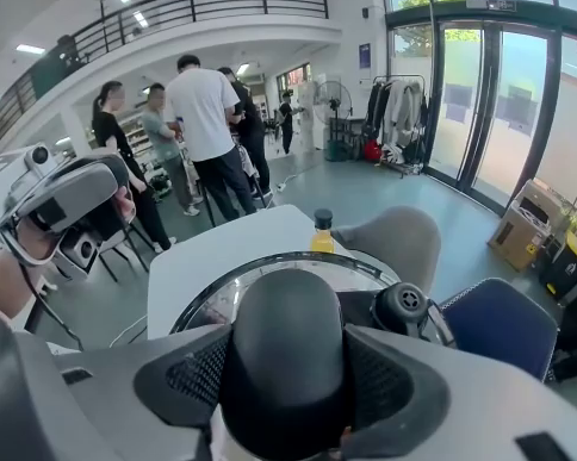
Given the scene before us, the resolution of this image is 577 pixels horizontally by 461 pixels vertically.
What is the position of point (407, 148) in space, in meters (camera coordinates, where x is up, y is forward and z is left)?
(1.495, 2.757, -2.118)

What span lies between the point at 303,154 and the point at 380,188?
2.42 m

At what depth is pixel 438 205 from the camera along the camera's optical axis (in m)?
2.14

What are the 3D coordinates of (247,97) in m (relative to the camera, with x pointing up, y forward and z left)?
(1.445, 1.684, 0.440)

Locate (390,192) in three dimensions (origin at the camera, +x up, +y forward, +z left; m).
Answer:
(0.590, 2.511, -1.545)

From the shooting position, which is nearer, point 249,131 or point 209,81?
point 209,81

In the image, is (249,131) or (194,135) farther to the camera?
(249,131)

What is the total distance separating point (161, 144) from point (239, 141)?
3.623 feet

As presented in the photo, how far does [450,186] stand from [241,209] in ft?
11.42

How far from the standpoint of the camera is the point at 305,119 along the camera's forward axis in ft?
15.19

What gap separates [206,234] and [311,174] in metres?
2.87

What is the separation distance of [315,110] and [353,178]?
8.608ft

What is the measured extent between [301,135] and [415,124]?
326.8 cm

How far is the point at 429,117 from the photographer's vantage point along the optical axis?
2.28 meters

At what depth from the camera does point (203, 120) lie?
4.259 feet

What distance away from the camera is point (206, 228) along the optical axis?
2.17 metres

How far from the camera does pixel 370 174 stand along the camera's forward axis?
10.009 feet

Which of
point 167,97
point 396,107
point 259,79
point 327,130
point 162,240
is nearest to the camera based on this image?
point 167,97

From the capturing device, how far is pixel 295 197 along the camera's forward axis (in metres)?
2.64

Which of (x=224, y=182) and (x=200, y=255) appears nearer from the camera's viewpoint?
(x=200, y=255)

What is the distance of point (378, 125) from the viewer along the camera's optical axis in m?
2.95

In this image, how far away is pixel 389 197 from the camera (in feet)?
7.87

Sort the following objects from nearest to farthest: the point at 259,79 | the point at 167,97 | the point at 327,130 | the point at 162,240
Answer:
the point at 167,97 < the point at 162,240 < the point at 327,130 < the point at 259,79
